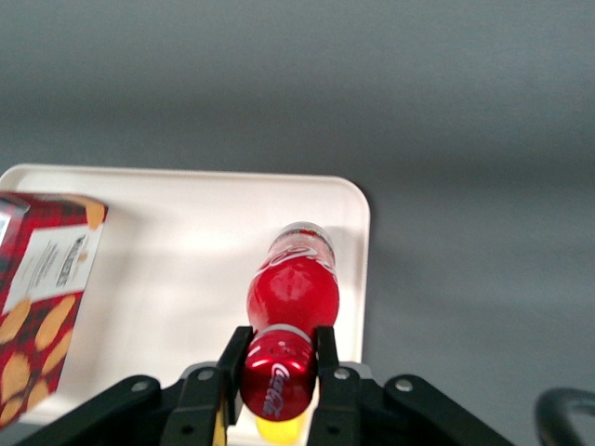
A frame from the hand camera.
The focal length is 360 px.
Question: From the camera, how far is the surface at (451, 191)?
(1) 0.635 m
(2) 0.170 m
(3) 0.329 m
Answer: 3

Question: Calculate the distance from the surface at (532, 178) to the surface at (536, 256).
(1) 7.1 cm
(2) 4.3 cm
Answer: 1

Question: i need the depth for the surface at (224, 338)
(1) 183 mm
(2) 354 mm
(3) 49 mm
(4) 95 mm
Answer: 2

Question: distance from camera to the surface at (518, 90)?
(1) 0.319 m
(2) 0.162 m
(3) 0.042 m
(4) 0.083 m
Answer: 1

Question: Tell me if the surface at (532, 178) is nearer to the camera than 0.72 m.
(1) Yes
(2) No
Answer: 1

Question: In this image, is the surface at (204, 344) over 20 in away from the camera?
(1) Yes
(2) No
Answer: 2

